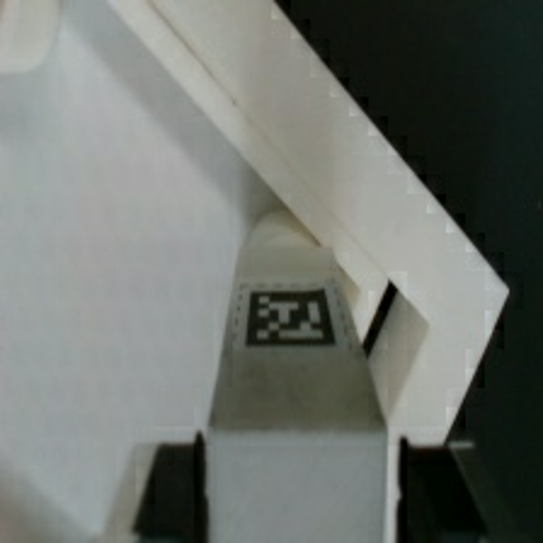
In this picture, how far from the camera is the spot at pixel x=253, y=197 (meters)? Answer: approx. 0.148 meters
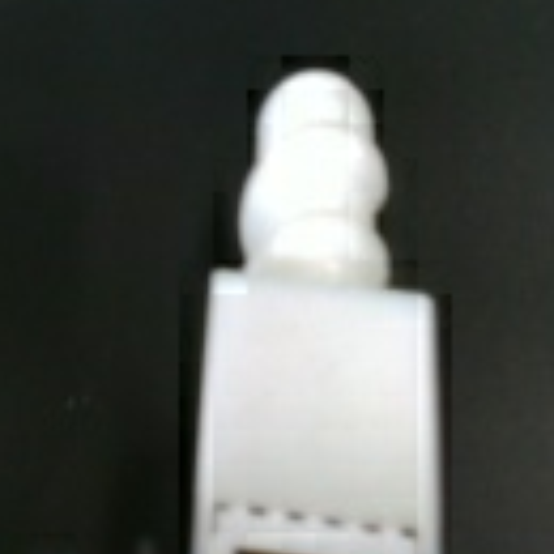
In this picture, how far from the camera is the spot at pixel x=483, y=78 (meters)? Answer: approx. 0.144 meters
